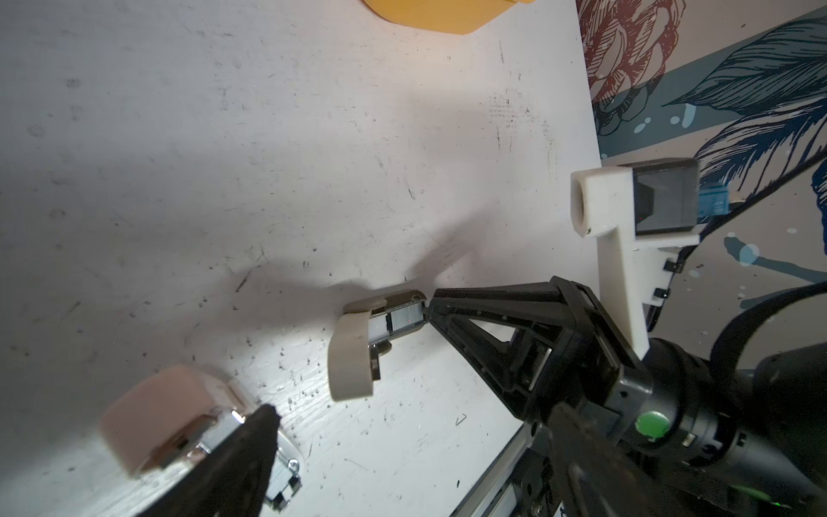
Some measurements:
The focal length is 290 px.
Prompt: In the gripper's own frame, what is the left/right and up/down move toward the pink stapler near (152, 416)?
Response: left: 6.5 centimeters; up: 2.0 centimeters

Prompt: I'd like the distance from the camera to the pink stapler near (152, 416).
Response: approximately 7.3 centimeters

